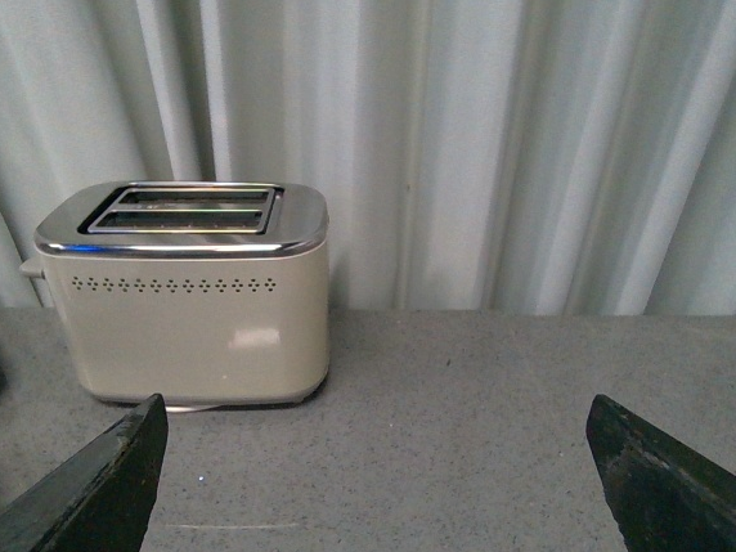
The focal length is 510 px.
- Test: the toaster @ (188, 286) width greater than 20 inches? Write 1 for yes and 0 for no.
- 0
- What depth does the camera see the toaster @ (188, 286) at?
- 16.4 inches.
